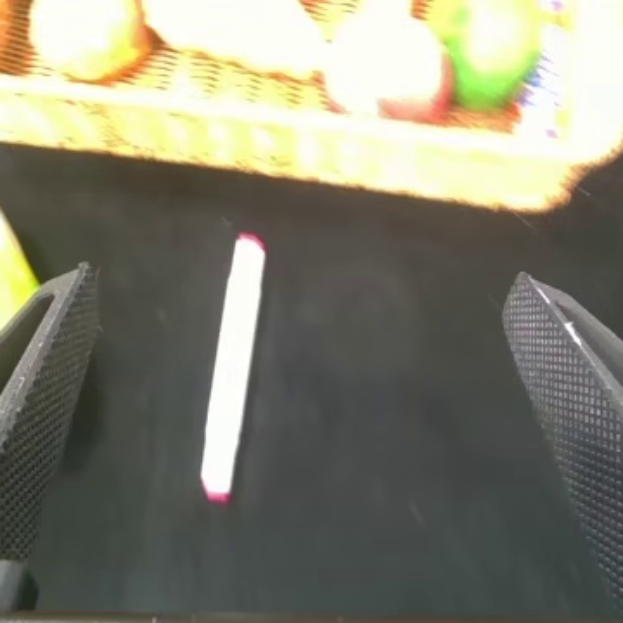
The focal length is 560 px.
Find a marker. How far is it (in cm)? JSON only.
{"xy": [234, 362], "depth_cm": 33.5}
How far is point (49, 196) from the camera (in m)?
0.371
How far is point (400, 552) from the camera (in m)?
0.306
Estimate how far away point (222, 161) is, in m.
0.363
